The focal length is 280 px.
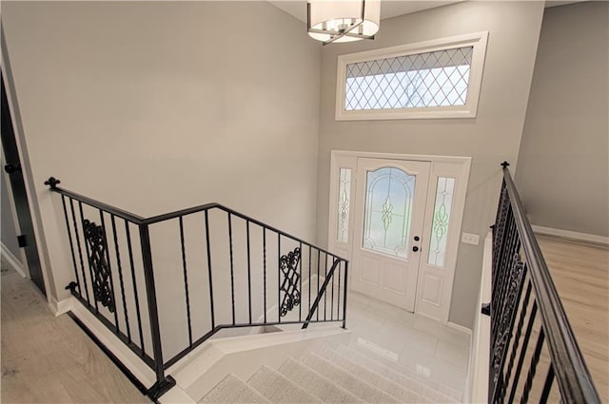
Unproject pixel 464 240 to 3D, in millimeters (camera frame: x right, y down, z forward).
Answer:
(2043, 497, 3629)

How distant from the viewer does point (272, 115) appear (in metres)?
3.49

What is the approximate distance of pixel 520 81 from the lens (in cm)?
304

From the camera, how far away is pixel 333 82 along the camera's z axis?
4215 mm

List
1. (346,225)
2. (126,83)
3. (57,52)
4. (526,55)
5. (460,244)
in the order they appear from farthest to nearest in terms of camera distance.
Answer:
(346,225), (460,244), (526,55), (126,83), (57,52)

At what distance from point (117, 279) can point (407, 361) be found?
319 centimetres

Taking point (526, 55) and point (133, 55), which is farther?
point (526, 55)

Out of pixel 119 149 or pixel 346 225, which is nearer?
pixel 119 149

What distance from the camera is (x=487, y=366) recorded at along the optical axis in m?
1.61

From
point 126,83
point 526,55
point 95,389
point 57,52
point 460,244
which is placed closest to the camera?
point 95,389

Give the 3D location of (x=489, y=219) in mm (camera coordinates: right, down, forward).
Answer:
(2222, 206, 3420)

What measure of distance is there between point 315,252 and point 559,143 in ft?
11.9

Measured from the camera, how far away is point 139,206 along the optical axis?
2275mm

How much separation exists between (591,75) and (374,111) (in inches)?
90.8

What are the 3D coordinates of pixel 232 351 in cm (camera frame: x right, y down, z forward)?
(-44, 91, 173)

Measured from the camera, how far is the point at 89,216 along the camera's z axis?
1.99 m

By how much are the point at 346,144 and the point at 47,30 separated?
3378 mm

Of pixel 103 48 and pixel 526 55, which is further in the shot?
pixel 526 55

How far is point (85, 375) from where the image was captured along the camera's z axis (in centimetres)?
147

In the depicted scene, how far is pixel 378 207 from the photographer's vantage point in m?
4.24

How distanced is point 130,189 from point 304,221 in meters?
2.71

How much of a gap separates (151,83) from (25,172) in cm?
103

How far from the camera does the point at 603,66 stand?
119 inches
